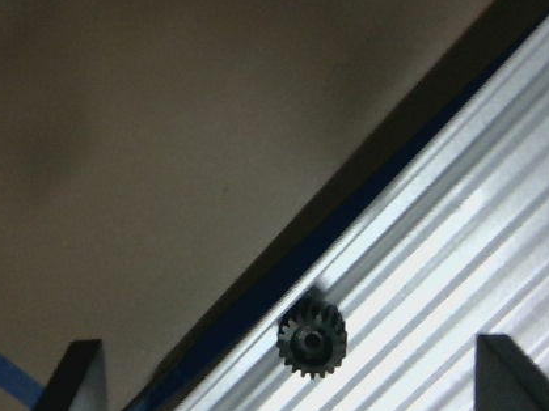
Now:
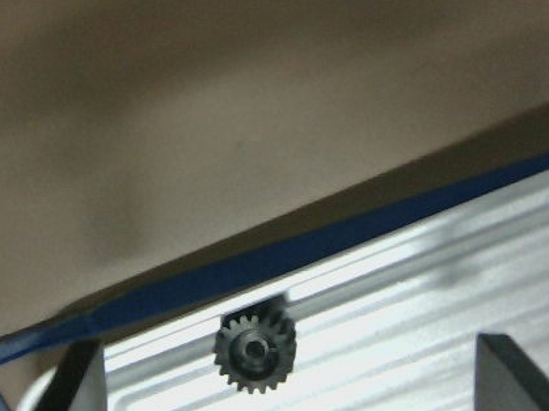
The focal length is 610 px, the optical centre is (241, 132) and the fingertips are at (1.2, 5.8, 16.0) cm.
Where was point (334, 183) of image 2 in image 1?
[314, 185]
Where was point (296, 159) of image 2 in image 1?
[275, 181]
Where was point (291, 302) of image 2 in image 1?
[326, 291]
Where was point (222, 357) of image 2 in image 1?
[288, 358]
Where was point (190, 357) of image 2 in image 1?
[269, 368]
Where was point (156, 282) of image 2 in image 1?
[216, 320]
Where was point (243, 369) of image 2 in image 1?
[308, 360]
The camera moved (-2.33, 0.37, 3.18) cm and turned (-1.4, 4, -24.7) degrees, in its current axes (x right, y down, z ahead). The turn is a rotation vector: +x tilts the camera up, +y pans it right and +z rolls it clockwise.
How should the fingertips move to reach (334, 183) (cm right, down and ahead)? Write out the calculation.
Match in image 1: (314, 185)
Lens distortion: small
Without the rotation = (314, 185) rotated by (1.4, -4, 24.7) degrees = (247, 187)
Parallax in x = 247 − 334 = -87 px
Pixels from centre = 247 − 241 = 6 px
Depth = (focal length × move right − pixels from centre × move ahead) / parallax = (610 × (-2.33) − 6 × 3.18) / (-87) = (-1421.3 − 19.08) / (-87) = -1440.38 / (-87) = 16.6 cm
Right of the camera = (x − centre x) × depth / focal length = (334 − 241) × 16.6 / 610 = 2.5 cm
Down from the camera = (y − centre y) × depth / focal length = (183 − 132) × 16.6 / 610 = 1.4 cm
From the fingertips = (right, down, depth) − fingertips = (2.5, 1.4, 16.6) − (1.2, 5.8, 16.0) = (1.3, -4.4, 0.6) cm
Would the fingertips close on that exact spot? no
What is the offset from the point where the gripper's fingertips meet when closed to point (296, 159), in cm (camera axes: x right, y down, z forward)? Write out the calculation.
Match in image 1: (275, 181)
Lens distortion: small
Without the rotation = (275, 181) rotated by (1.4, -4, 24.7) degrees = (213, 167)
Parallax in x = 213 − 296 = -83 px
Pixels from centre = 213 − 241 = -28 px
Depth = (focal length × move right − pixels from centre × move ahead) / parallax = (610 × (-2.33) − (-28) × 3.18) / (-83) = (-1421.3 − (-89.04)) / (-83) = -1332.26 / (-83) = 16.1 cm
Right of the camera = (x − centre x) × depth / focal length = (296 − 241) × 16.1 / 610 = 1.5 cm
Down from the camera = (y − centre y) × depth / focal length = (159 − 132) × 16.1 / 610 = 0.7 cm
From the fingertips = (right, down, depth) − fingertips = (1.5, 0.7, 16.1) − (1.2, 5.8, 16.0) = (0.3, -5.1, 0.1) cm
Would the fingertips close on that exact spot? no
